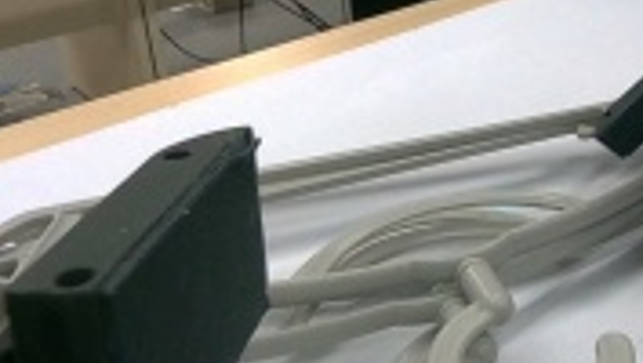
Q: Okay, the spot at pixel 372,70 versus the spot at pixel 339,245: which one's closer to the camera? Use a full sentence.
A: Between the spot at pixel 372,70 and the spot at pixel 339,245, the one that comes first in depth is the spot at pixel 339,245.
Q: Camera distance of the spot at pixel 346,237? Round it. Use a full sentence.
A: The spot at pixel 346,237 has a depth from the camera of 35 cm.
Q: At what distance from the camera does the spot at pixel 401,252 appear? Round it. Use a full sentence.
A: Looking through the camera, the spot at pixel 401,252 is about 35 cm away.
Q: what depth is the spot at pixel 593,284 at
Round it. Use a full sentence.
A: In this image, the depth of the spot at pixel 593,284 is roughly 32 cm.
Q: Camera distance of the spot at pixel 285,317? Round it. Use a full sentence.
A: The image puts the spot at pixel 285,317 at a depth of 31 cm.
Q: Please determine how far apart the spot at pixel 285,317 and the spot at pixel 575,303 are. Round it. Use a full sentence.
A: The distance of the spot at pixel 285,317 from the spot at pixel 575,303 is about 11 cm.
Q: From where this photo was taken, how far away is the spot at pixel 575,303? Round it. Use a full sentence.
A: The distance between the lens and the spot at pixel 575,303 is 31 cm.
